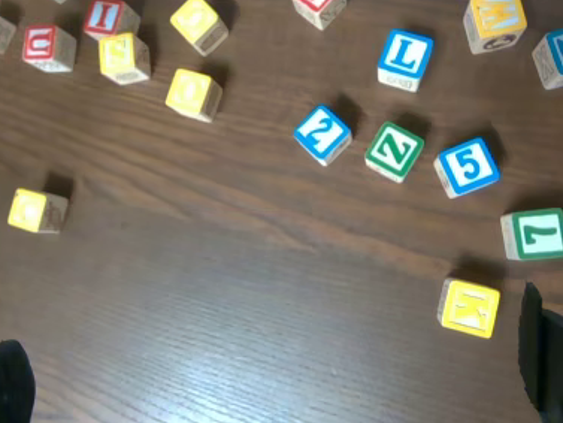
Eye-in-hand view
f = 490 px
- By how much should the gripper move forward to bring its tips level with the blue-lettered cube located at (x=321, y=135)? Roughly is fine. Answer in a sentence.
- In the gripper's forward direction, the gap from the tips to the blue-lettered cube located at (x=321, y=135) measures 25 centimeters.
- how far is the yellow cube located at (x=468, y=299) in front of gripper along the direction its pointing
Roughly is fine. Answer in a sentence.
- Ignoring sideways offset, the yellow cube located at (x=468, y=299) is ahead of the fingertips along the gripper's axis by 18 centimeters.
- What direction, left or right, puts the gripper in line with the yellow cube located at (x=468, y=299)? Answer in a sentence.
- Measured against the claw, the yellow cube located at (x=468, y=299) lies right.
- Horizontally speaking, is the blue-lettered cube located at (x=321, y=135) right of the tool tip?
- yes
